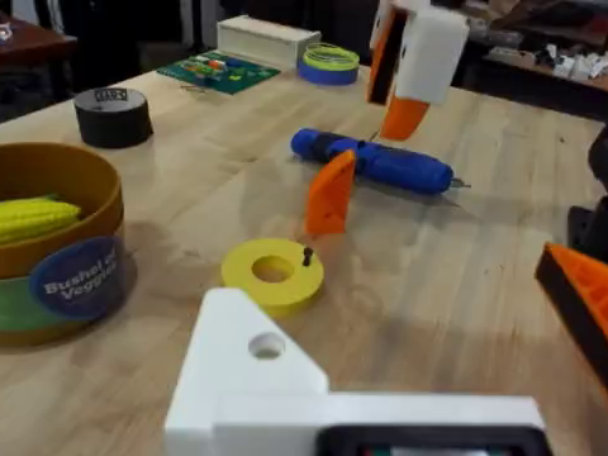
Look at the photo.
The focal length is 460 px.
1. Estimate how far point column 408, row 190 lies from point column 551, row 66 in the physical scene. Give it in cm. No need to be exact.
132 cm
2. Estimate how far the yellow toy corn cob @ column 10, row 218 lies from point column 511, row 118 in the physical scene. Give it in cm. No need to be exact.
76 cm
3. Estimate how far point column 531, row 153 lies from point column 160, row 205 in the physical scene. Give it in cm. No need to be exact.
54 cm
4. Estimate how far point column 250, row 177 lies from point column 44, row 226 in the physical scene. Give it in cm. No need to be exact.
25 cm
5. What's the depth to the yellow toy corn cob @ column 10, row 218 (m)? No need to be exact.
0.34 m
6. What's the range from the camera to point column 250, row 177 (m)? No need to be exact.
0.56 m
